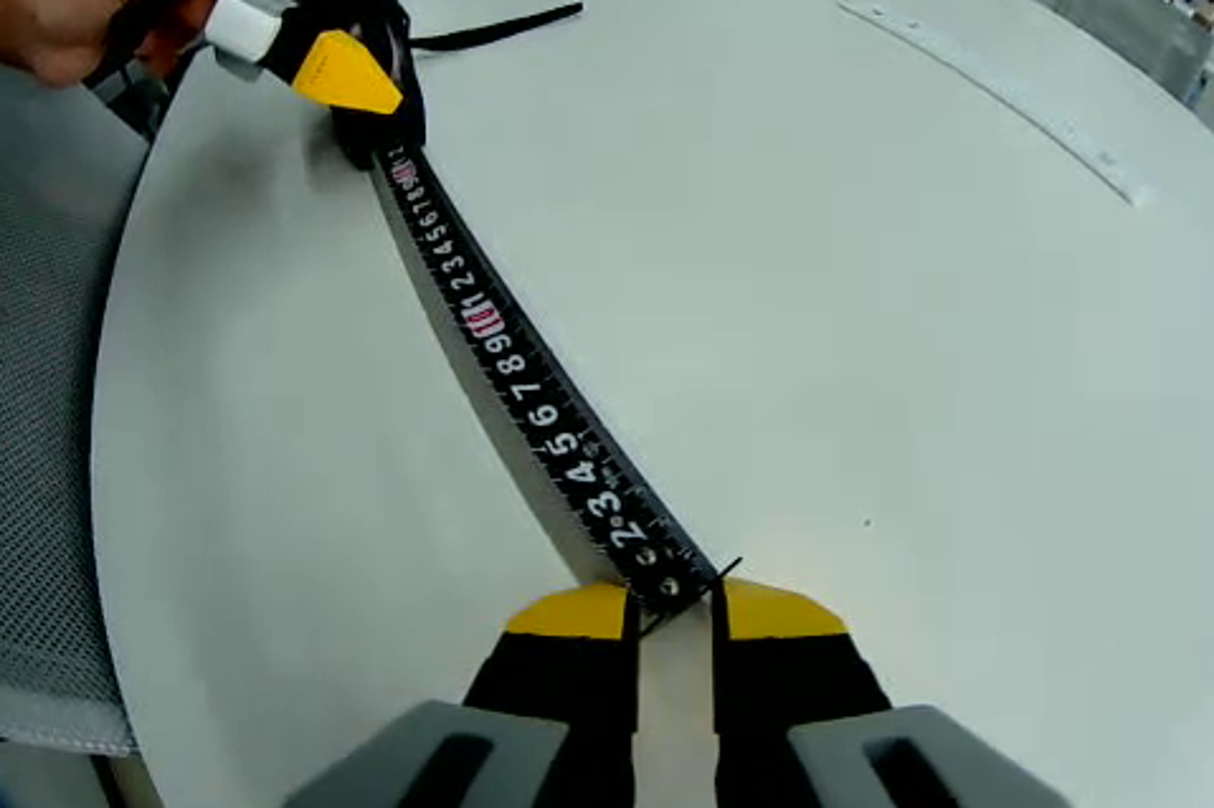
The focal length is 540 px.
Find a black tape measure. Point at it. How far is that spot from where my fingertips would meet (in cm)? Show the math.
Where the fingertips would meet: at (694, 575), depth ≈ 12.5 cm
Black tape measure: at (629, 525), depth ≈ 12.2 cm
Forward = object depth − fingertip depth = 12.2 − 12.5 = -0.3 cm
Right of the fingertips ≈ -1.6 cm
Down from the fingertips ≈ -1.5 cm
Distance = √(forward² + right² + down²) = √((-0.3)² + (-1.6)² + (-1.5)²) = 2.2 cm
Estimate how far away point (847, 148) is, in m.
0.248
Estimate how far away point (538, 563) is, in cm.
12.7
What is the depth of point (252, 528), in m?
0.119
